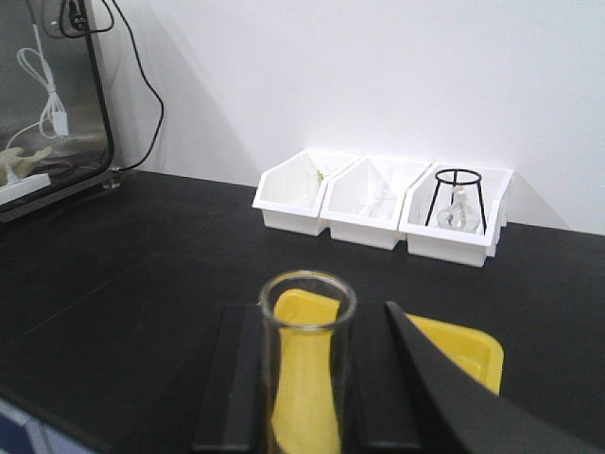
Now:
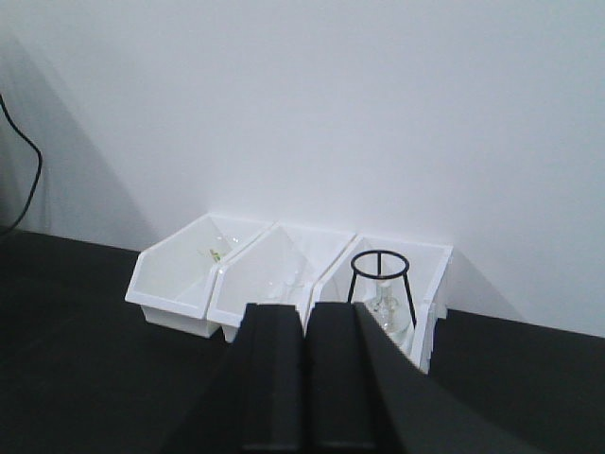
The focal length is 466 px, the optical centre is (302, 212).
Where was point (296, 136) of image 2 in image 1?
[387, 82]
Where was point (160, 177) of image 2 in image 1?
[266, 120]
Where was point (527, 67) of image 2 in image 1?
[581, 22]
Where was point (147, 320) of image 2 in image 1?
[266, 225]
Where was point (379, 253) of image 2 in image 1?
[456, 170]
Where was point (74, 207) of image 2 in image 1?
[187, 149]
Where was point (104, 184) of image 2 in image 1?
[216, 128]
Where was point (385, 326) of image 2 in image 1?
[459, 226]
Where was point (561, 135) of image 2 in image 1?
out of view
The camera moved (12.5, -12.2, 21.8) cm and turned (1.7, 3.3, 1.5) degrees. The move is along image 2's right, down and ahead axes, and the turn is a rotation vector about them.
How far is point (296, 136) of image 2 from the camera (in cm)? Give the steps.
Same point in image 1: (387, 82)
Lens distortion: small
Without the rotation = (387, 82) rotated by (-1.7, -3.3, -1.5) degrees = (356, 96)
Parallax in x = 356 - 296 = 60 px
Pixels from centre = 356 - 302 = 54 px
Depth = (focal length * move right - pixels from centre * move ahead) / parallax = (466 * 12.5 - 54 * 21.8) / 60 = (5825 - 1177.2) / 60 = 4647.8 / 60 = 77.5 cm
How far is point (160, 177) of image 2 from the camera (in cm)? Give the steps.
Same point in image 1: (266, 120)
Lens distortion: small
Without the rotation = (266, 120) rotated by (-1.7, -3.3, -1.5) degrees = (237, 135)
Parallax in x = 237 - 160 = 77 px
Pixels from centre = 237 - 302 = -65 px
Depth = (focal length * move right - pixels from centre * move ahead) / parallax = (466 * 12.5 - (-65) * 21.8) / 77 = (5825 - (-1417)) / 77 = 7242 / 77 = 94.1 cm
